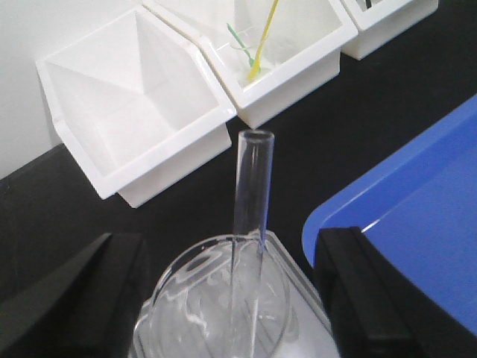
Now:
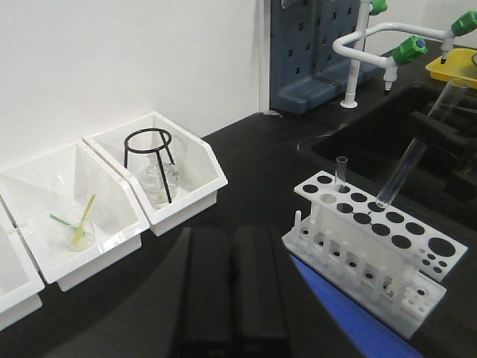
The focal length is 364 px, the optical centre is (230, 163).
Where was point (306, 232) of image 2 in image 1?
out of view
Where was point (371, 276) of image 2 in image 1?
out of view
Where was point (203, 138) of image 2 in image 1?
out of view
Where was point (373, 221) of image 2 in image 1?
out of view
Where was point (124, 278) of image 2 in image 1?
[324, 111]
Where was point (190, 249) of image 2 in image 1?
on the gripper
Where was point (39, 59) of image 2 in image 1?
out of view
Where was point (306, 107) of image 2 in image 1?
out of view
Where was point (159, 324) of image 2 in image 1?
on the gripper
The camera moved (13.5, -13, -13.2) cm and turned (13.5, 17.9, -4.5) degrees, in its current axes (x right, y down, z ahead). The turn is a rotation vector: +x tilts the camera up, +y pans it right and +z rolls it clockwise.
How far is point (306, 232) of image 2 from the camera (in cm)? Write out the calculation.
Same point in image 1: out of view, so can't triangulate
Depth by eye: about 62.1 cm
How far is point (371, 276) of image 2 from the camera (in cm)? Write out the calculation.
Same point in image 1: out of view, so can't triangulate
Depth by eye: about 54.2 cm
